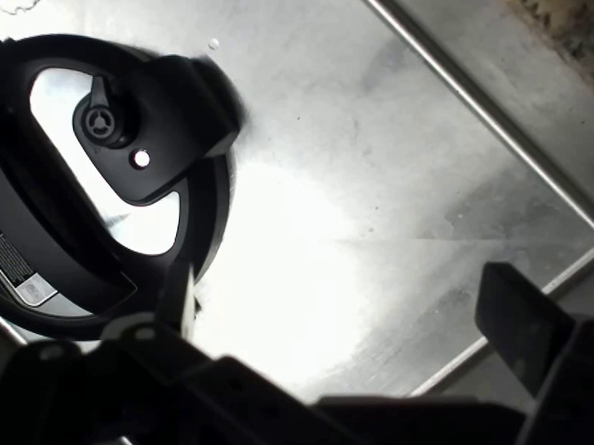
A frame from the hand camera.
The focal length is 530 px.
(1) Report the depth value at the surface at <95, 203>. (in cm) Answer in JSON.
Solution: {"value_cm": 34.6}
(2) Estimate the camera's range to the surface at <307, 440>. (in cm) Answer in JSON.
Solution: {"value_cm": 7.6}
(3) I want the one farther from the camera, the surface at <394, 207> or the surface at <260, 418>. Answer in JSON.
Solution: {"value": "surface at <394, 207>"}
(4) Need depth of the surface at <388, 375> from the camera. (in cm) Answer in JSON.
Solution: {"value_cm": 40.8}
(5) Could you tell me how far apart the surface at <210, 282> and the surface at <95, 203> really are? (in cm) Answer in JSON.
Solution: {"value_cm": 10.9}
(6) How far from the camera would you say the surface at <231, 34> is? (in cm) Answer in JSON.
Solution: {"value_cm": 37.1}
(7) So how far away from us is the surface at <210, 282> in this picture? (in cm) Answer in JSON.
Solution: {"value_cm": 40.4}
